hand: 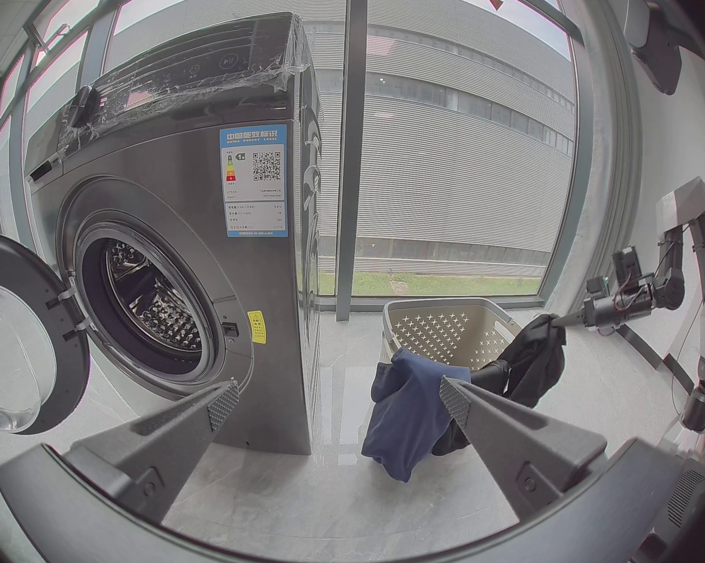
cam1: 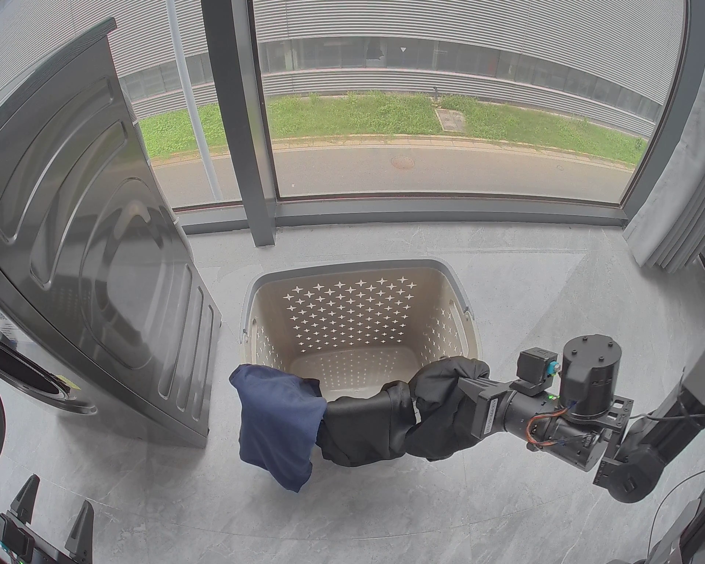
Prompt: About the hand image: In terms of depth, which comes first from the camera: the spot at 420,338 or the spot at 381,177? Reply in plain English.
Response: Between the spot at 420,338 and the spot at 381,177, the lens is nearest to the spot at 420,338.

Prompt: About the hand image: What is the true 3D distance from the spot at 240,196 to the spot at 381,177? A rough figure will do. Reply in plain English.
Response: A string stretched from the spot at 240,196 to the spot at 381,177 would measure 0.84 m.

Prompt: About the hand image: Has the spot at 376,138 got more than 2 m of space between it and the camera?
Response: No.

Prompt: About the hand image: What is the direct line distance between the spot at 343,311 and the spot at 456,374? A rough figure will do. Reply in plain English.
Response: Straight-line distance, the spot at 343,311 to the spot at 456,374: 0.72 m.

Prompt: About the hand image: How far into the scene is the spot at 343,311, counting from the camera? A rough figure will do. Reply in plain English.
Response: The range from the camera to the spot at 343,311 is 1.04 m.

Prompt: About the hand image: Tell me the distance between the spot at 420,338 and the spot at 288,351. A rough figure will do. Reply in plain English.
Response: The distance from the spot at 420,338 to the spot at 288,351 is 0.50 m.

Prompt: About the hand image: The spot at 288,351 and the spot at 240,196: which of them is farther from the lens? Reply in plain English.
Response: Between the spot at 240,196 and the spot at 288,351, the one that lies farther from the camera is the spot at 288,351.

